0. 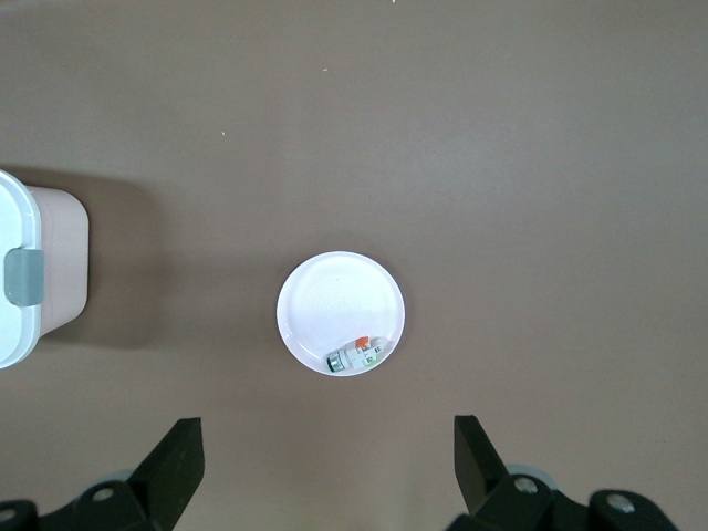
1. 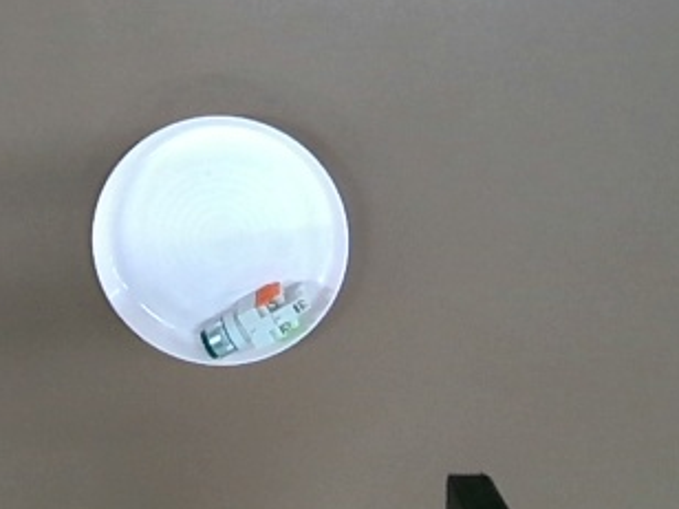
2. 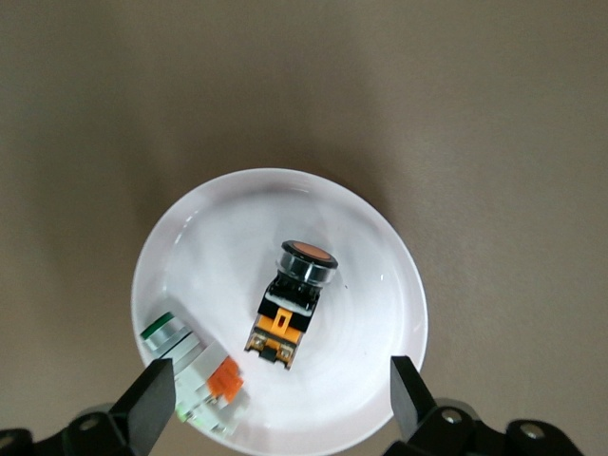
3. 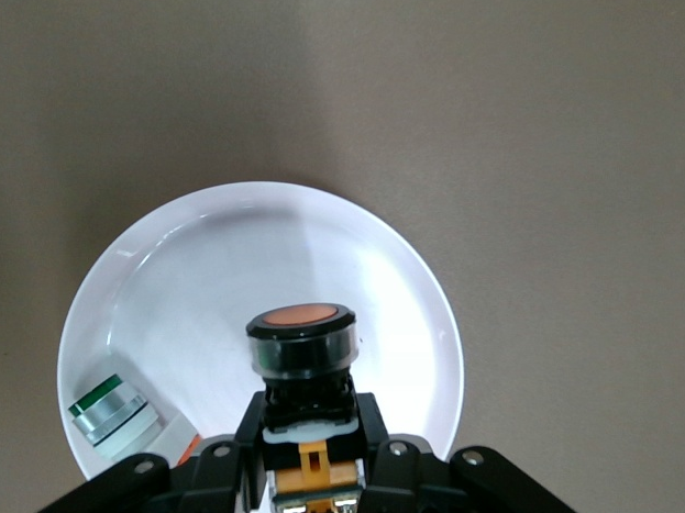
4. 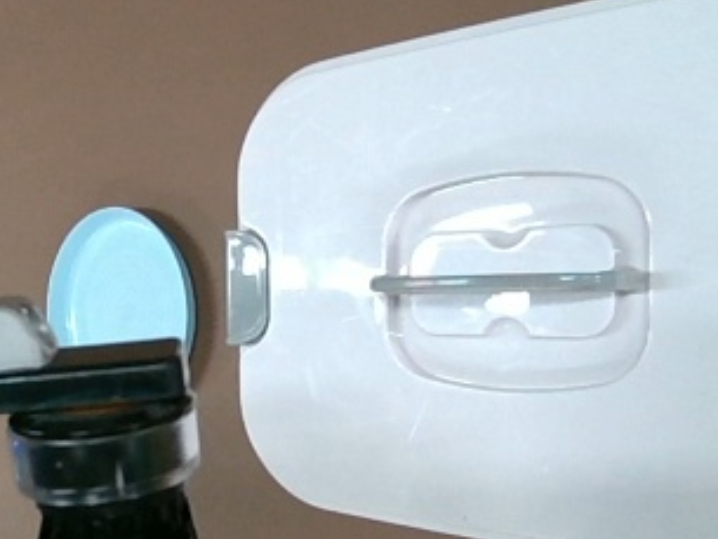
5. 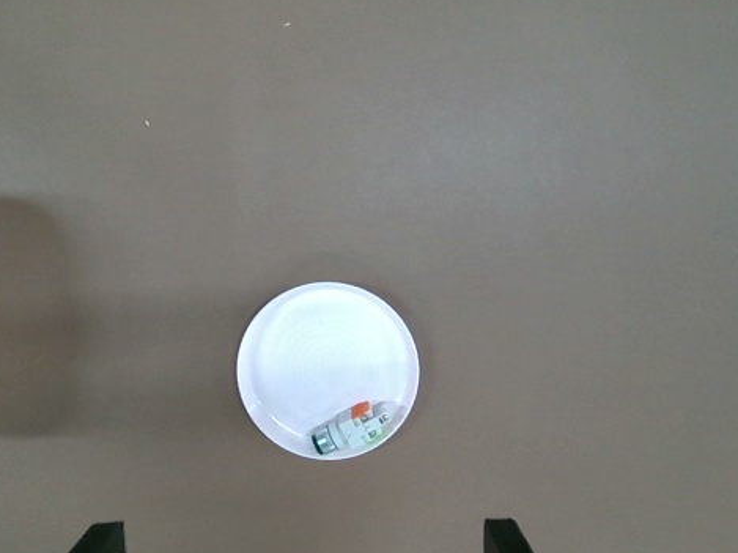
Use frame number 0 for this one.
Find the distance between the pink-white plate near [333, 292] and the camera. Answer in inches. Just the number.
24.7

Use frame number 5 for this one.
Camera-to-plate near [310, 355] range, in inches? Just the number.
24.6

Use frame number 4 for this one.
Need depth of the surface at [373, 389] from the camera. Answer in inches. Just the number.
18.2

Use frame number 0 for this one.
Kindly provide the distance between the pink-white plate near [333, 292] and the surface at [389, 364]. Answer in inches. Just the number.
5.5

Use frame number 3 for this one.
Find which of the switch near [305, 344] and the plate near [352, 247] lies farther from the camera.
plate

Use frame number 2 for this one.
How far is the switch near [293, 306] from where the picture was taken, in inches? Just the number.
7.8

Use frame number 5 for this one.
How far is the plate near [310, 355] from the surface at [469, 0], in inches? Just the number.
14.9

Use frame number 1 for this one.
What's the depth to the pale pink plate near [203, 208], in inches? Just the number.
24.3

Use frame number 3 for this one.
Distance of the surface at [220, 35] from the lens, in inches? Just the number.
7.8

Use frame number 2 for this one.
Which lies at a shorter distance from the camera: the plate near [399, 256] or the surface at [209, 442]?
plate near [399, 256]

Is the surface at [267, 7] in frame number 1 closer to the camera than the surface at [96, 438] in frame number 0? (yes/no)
yes

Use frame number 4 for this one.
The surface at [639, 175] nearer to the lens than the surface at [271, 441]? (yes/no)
yes

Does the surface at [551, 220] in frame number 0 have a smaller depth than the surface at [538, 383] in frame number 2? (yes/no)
no

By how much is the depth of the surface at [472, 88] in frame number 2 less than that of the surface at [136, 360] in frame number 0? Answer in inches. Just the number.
17.6

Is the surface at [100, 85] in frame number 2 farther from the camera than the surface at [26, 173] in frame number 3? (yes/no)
yes

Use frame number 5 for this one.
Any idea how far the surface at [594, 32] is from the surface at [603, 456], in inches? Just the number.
16.8

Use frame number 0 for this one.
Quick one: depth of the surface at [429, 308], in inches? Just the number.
24.8

